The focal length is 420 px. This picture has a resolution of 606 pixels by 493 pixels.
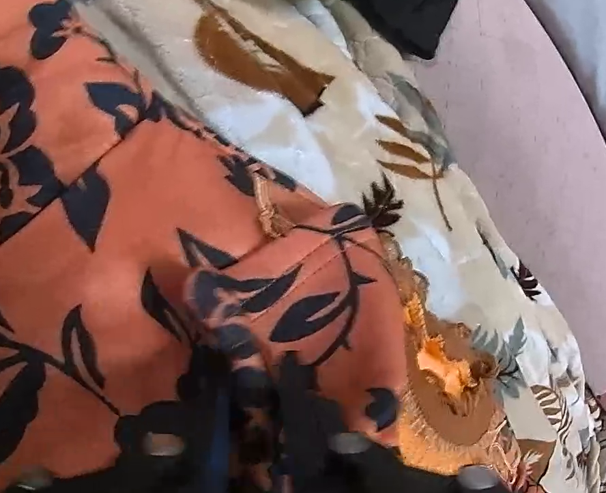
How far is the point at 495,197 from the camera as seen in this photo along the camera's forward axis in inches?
15.74

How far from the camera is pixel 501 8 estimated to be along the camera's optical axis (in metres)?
0.334

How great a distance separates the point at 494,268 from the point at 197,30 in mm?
308

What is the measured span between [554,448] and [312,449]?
40.9 cm

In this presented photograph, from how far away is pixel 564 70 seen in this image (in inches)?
15.30

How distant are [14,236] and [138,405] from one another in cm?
5.8

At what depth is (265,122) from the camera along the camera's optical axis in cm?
18.3

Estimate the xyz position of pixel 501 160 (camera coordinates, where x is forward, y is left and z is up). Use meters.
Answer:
(0.379, -0.201, 0.086)

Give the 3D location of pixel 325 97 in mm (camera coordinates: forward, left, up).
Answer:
(274, -17, 101)

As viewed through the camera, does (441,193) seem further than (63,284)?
Yes

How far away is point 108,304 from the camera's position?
0.107m

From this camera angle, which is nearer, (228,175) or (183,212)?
(183,212)

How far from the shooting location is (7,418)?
0.249 ft

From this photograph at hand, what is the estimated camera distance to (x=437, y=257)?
278 mm

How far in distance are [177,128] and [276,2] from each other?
0.623ft

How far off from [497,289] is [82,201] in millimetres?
339

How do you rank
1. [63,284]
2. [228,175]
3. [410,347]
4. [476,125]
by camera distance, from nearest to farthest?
[63,284] < [228,175] < [410,347] < [476,125]

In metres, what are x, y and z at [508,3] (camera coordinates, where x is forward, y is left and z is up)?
(0.342, -0.221, 0.249)

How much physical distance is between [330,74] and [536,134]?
233mm

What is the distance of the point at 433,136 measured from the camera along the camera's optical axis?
0.362 m

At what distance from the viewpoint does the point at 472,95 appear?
352mm

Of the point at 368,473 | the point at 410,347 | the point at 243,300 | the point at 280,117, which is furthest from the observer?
the point at 410,347

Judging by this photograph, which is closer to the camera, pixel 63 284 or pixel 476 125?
pixel 63 284
